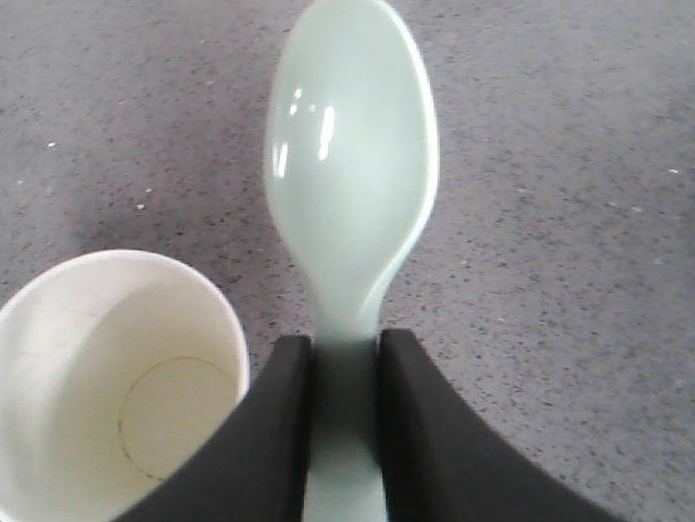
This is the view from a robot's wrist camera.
Is the surface at <460, 118> further away from the camera than the surface at <44, 503>?
Yes.
Of the surface at <60, 419> and the surface at <141, 232>, which lies nearer to the camera?
surface at <60, 419>
How far is the surface at <44, 503> away from the surface at <151, 42>? Give it in cm.
28.3
